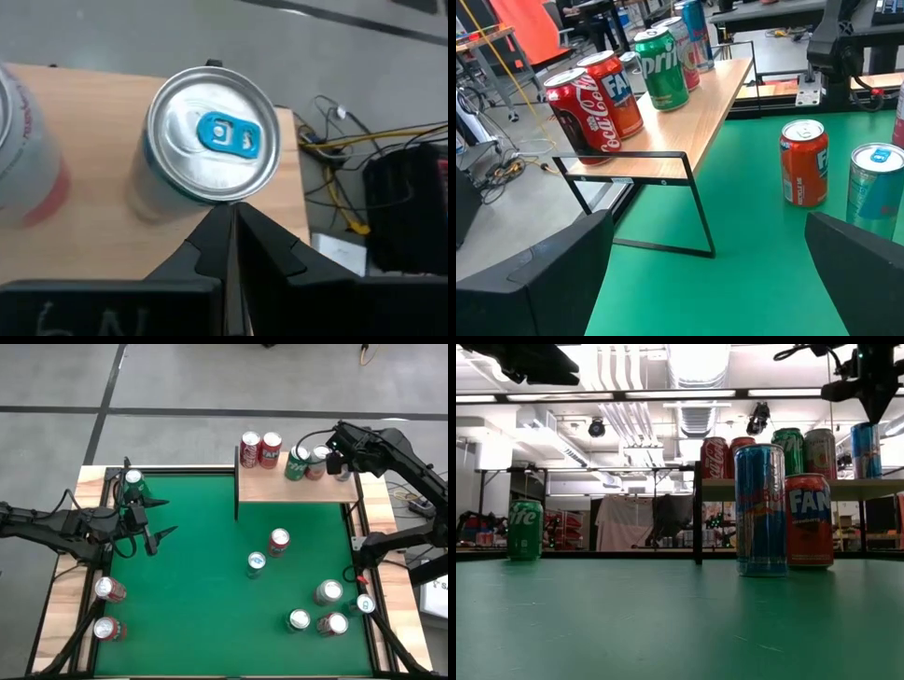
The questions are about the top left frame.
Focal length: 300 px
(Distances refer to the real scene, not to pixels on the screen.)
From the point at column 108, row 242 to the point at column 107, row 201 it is 0.03 metres.
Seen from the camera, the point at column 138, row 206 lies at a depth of 0.22 metres.
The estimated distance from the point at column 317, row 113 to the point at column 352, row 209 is 0.52 metres.
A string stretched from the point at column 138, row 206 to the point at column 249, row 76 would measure 1.38 metres.
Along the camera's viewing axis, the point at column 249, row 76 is 1.51 metres out.
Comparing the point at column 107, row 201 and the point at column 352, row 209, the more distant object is the point at column 352, row 209.
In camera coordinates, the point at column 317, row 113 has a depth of 1.62 metres.
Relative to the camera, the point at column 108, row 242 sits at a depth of 0.21 metres.
